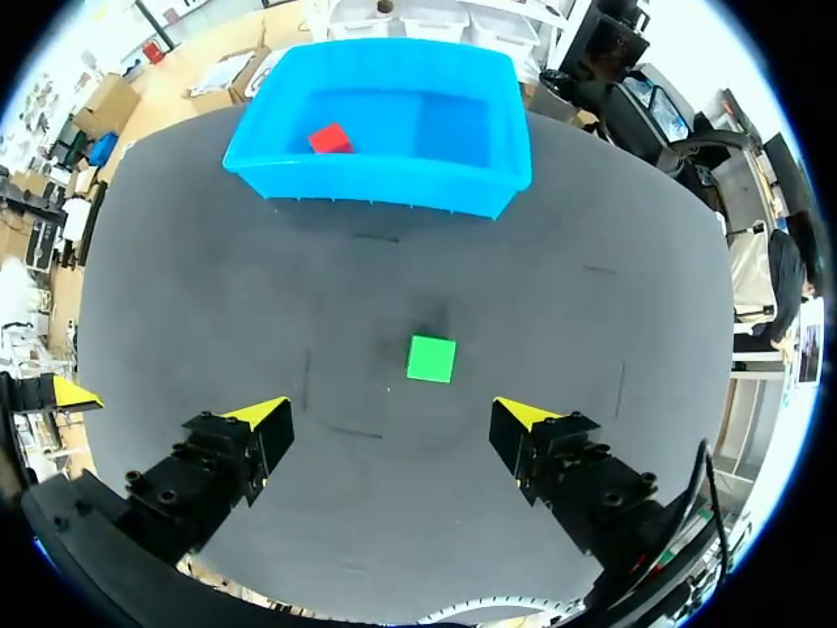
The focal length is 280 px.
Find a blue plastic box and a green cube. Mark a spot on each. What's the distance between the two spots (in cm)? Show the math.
Blue plastic box: at (381, 183), depth ~ 18.7 cm
Green cube: at (432, 357), depth ~ 18.0 cm
Gap in the image plane ~ 12.8 cm
Depth gap = 18.7 - 18.0 = 0.7 cm
Distance = sqrt(gap in the image plane**2 + depth gap**2) = sqrt(12.8**2 + 0.7**2) = 12.8 cm
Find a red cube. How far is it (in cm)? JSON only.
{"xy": [330, 138], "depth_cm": 19.8}
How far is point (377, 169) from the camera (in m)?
0.162
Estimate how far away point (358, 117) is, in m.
0.231
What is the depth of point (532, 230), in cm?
21.6
